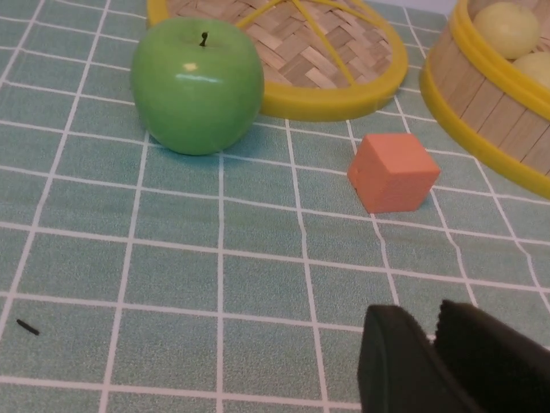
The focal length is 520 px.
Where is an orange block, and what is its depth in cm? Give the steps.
Location: (393, 170)
Edge pixels: (347, 175), (440, 170)
Size in the image = √((440 − 347)² + (175 − 170)²) = 93 px
Physical size ≈ 5.6 cm
Depth = focal length × physical size ÷ size in the image = 520 × 5.6 ÷ 93 = 31.3 cm
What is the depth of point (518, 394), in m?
0.09
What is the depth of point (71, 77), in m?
0.36
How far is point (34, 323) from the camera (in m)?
0.23
